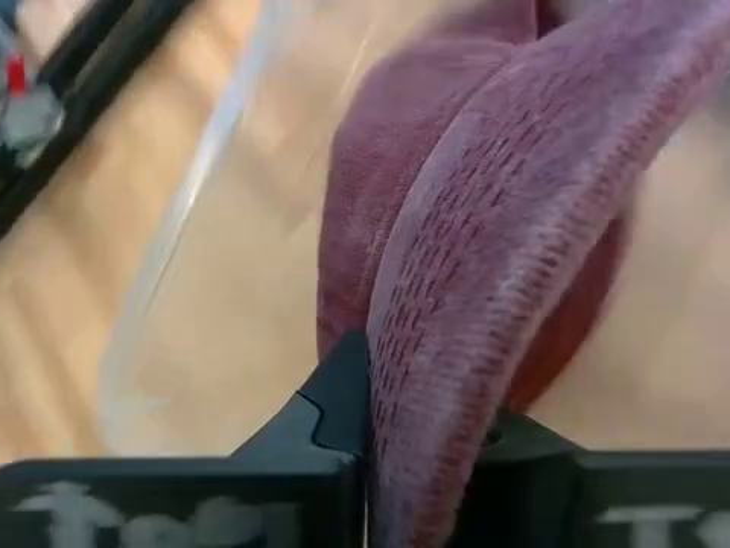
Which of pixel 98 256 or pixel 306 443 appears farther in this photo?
pixel 98 256

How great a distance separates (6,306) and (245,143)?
261 millimetres

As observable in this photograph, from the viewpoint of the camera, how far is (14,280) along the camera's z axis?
408 mm

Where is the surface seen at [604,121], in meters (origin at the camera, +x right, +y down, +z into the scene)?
(0.033, -0.021, 0.070)

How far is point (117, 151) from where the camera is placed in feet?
1.280

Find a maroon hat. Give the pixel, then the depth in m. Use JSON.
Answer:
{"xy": [493, 229], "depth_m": 0.073}

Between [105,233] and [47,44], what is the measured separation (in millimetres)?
203

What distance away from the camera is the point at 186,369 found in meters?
0.332

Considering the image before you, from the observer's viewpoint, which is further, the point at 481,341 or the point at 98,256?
the point at 98,256

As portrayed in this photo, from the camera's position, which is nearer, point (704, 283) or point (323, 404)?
point (323, 404)

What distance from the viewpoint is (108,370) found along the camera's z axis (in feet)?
1.166

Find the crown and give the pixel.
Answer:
[385, 168]

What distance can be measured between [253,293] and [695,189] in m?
0.253

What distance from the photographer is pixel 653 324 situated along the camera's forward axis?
244mm

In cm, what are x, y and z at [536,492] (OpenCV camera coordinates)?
(1.6, 2.0, 4.6)

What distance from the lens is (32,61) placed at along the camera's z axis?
429 millimetres

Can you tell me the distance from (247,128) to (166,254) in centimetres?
10.9

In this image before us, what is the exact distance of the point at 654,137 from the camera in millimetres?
68

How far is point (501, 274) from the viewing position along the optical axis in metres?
0.068
